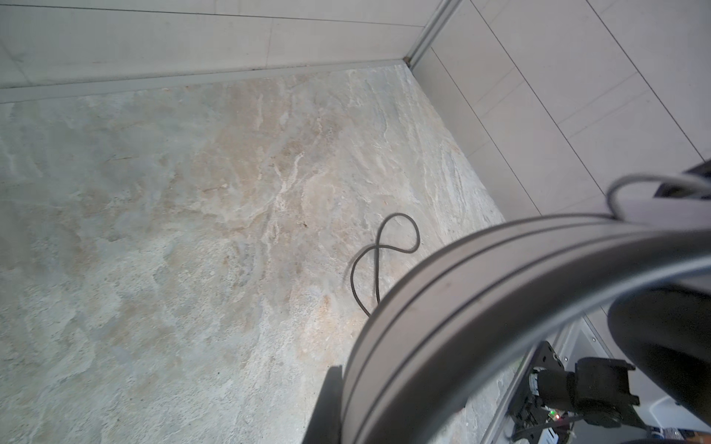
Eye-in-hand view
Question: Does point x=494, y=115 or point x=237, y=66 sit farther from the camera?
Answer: Point x=494, y=115

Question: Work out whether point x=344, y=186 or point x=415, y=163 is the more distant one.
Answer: Point x=415, y=163

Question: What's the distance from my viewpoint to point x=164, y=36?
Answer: ~0.360 m

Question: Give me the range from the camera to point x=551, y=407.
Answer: ~0.453 m

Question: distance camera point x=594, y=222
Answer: ~0.059 m

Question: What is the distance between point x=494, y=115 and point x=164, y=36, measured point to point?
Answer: ~0.719 m

